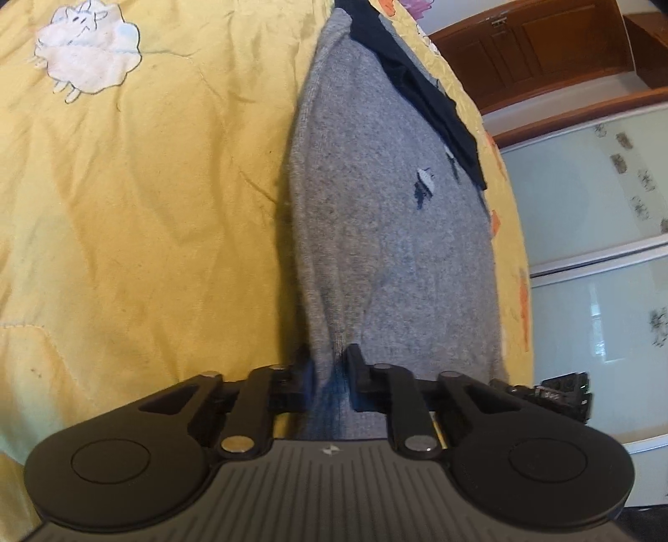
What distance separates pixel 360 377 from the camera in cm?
10.6

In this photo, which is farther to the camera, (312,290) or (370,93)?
(370,93)

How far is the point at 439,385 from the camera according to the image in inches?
3.59

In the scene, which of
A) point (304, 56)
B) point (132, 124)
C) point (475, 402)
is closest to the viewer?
point (475, 402)

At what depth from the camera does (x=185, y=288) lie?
11.3 centimetres

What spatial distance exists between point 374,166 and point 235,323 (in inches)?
6.71

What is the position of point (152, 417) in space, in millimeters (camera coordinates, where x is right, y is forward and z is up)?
(-44, 63, -35)

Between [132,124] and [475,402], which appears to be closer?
[475,402]

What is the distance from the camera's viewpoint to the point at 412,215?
0.269 metres

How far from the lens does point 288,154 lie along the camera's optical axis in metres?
0.169

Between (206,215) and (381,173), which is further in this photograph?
(381,173)

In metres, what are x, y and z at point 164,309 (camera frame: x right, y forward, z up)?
(-0.061, 0.104, -0.012)

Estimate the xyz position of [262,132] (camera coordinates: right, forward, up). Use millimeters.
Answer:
(-37, 157, 80)

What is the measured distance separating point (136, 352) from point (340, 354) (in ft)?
0.322

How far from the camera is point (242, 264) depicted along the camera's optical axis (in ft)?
0.446

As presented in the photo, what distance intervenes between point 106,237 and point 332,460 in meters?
0.101

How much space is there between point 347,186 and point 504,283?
0.462 m

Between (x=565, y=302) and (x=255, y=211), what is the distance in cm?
126.7

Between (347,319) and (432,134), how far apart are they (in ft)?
1.057

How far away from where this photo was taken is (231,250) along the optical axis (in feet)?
0.434

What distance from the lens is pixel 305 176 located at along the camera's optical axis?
173mm

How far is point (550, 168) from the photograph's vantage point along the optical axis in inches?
46.77

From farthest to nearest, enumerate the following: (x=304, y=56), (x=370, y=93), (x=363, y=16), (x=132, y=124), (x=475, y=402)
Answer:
(x=363, y=16) → (x=370, y=93) → (x=304, y=56) → (x=132, y=124) → (x=475, y=402)
